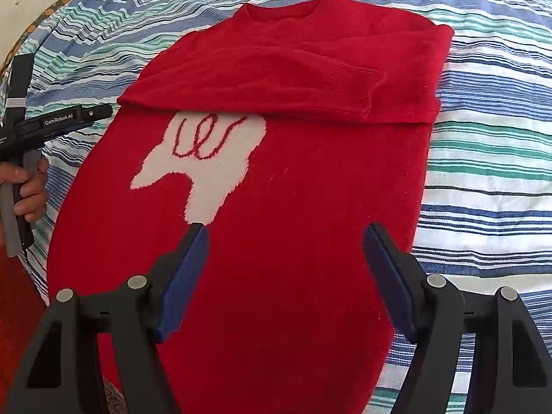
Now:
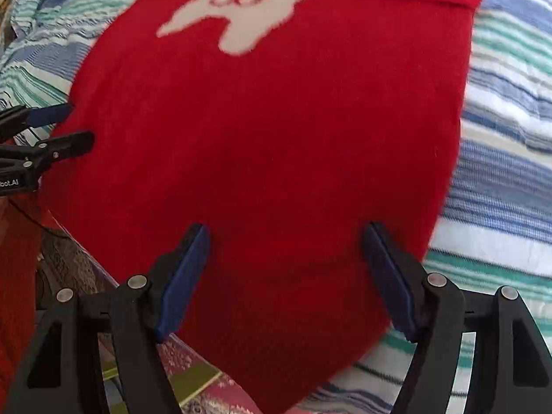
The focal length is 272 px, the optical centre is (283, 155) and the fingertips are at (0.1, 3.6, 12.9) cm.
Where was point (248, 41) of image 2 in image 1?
[208, 214]
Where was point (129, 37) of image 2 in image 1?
[104, 182]
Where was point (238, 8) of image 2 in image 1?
[199, 163]
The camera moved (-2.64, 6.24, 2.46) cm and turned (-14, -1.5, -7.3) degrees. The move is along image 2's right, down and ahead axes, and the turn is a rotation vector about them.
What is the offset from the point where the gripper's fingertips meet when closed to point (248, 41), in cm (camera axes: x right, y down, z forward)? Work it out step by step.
In image 1: (208, 214)
Lens distortion: too large to triangulate
Depth ~ 17.0 cm
Right of the camera ~ -2.4 cm
Down from the camera ~ -7.6 cm
Offset = (right, down, depth) - fingertips = (-2.4, -7.6, 17.0) - (0.1, 3.6, 12.9) = (-2.5, -11.2, 4.1) cm
Between the fingers? no
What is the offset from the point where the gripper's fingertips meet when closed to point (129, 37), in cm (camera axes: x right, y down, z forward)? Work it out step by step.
In image 1: (104, 182)
Lens distortion: too large to triangulate
Depth ~ 21.9 cm
Right of the camera ~ -15.3 cm
Down from the camera ~ -11.7 cm
Offset = (right, down, depth) - fingertips = (-15.3, -11.7, 21.9) - (0.1, 3.6, 12.9) = (-15.4, -15.3, 9.0) cm
Between the fingers? no
